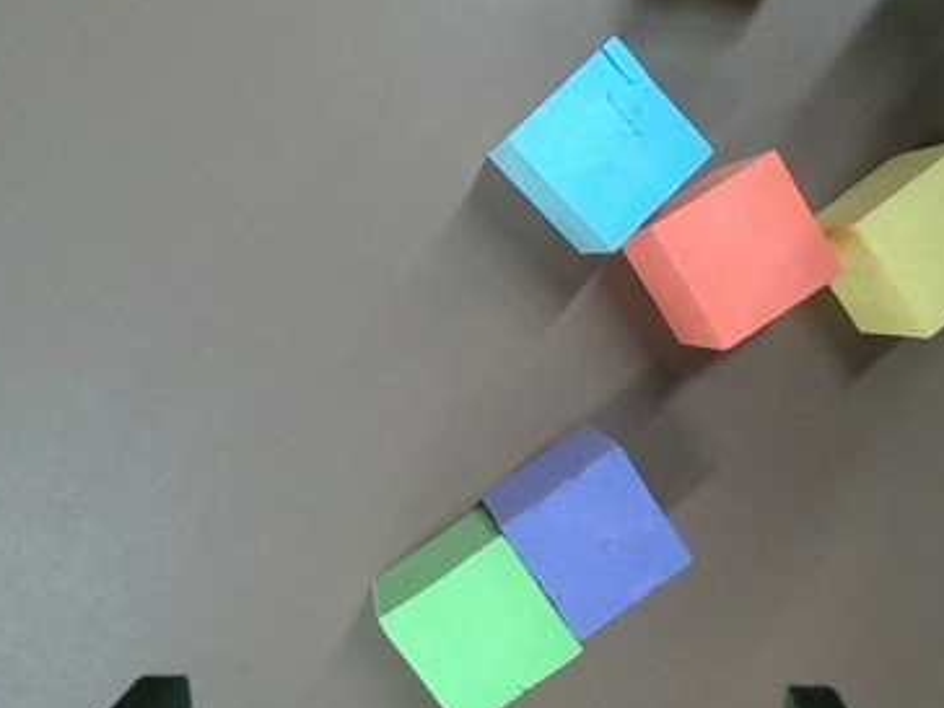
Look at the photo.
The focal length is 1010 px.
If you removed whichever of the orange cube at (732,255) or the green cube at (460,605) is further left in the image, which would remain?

the orange cube

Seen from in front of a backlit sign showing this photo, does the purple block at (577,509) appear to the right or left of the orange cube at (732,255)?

left

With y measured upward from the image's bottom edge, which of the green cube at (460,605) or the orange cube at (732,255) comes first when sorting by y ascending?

the green cube

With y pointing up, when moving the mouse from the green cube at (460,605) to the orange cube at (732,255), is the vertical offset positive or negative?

positive

